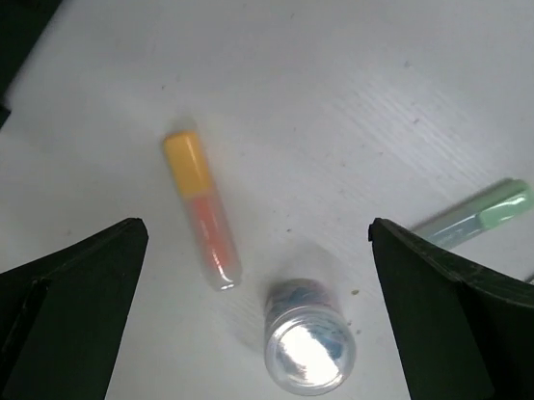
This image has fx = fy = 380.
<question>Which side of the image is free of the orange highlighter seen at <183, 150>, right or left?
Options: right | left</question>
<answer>right</answer>
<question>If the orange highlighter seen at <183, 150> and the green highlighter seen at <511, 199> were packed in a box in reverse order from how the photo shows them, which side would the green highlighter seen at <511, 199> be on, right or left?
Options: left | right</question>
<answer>left</answer>
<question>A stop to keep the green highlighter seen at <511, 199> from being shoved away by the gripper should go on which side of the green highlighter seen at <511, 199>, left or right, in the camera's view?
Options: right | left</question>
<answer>right</answer>
